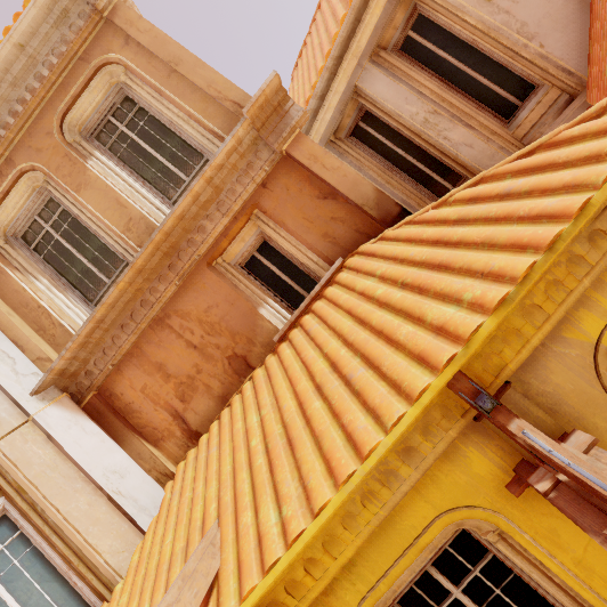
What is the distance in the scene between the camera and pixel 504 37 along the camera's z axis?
5760 mm

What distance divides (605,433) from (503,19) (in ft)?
19.0

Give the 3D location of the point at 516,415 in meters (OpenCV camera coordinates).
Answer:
(1.48, 0.79, 2.64)

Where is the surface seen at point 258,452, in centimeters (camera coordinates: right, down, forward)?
(-48, 155, 375)

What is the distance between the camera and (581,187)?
262 centimetres

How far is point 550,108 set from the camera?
600cm

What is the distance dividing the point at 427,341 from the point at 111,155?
20.4 ft

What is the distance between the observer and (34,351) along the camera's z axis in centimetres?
551

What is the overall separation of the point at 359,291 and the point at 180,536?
3407mm

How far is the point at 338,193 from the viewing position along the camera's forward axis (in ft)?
18.1

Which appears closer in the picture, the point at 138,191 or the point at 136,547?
the point at 136,547

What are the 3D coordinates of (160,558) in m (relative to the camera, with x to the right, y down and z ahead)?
(-1.60, 2.85, 3.92)

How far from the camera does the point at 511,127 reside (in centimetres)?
635

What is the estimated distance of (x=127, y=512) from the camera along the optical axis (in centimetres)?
480

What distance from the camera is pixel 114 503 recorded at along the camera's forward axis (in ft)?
15.9

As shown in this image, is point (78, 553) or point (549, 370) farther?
point (78, 553)

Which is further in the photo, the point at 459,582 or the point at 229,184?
the point at 229,184

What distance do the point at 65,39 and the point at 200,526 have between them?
299 inches

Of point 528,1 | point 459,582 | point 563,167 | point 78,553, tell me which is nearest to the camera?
point 563,167

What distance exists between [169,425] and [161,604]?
3.36m

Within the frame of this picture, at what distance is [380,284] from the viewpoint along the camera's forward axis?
13.5 feet

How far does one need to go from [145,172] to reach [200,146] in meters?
1.11

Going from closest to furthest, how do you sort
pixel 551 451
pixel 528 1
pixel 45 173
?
pixel 551 451 → pixel 528 1 → pixel 45 173
